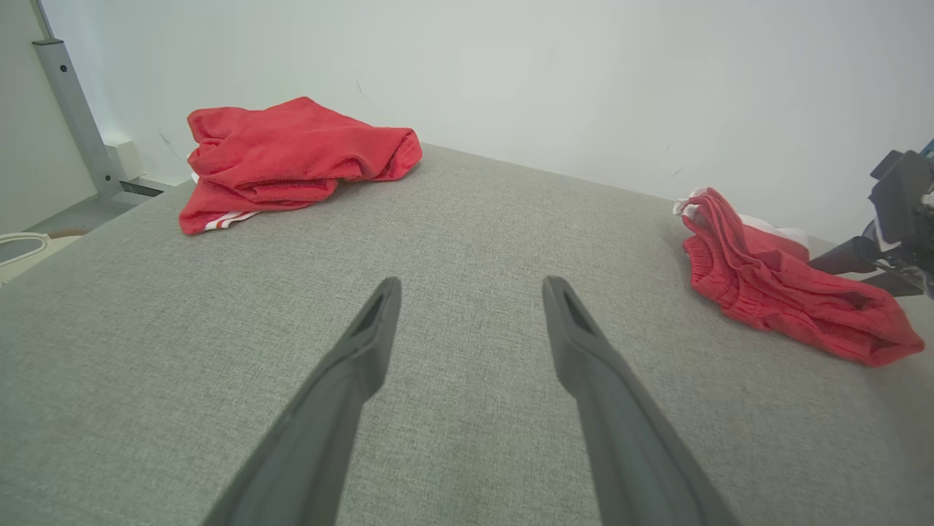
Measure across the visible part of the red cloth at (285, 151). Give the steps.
True span: about 18.5 cm
Edges: (195, 172), (392, 127)
Span in pixels = sqrt((392 - 195)^2 + (172 - 127)^2) = 202 px
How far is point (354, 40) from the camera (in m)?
0.584
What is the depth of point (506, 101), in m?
0.602
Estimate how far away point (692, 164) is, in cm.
61.0
